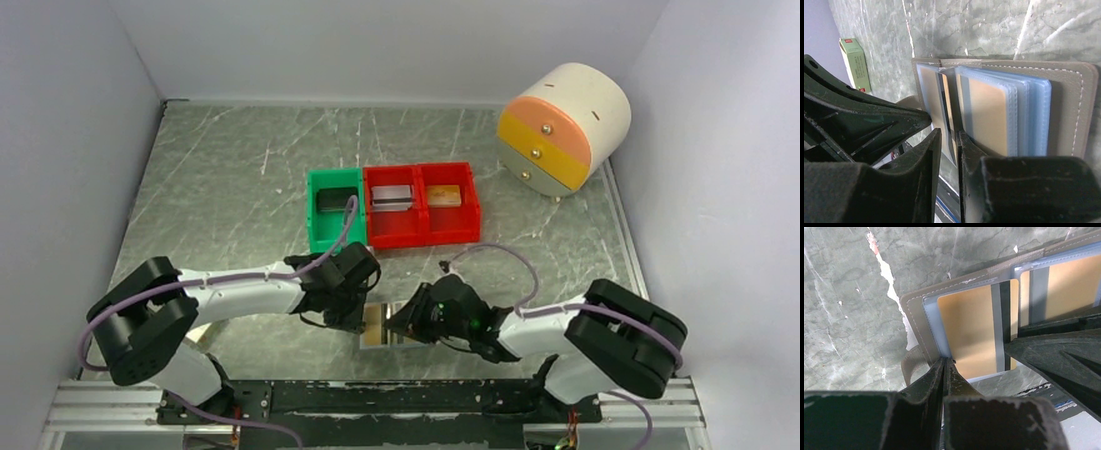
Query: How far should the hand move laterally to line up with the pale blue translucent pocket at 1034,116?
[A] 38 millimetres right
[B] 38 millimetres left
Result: A
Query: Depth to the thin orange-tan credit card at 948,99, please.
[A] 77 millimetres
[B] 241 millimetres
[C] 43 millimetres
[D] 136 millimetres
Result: D
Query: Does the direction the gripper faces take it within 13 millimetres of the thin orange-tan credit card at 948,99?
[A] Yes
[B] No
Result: B
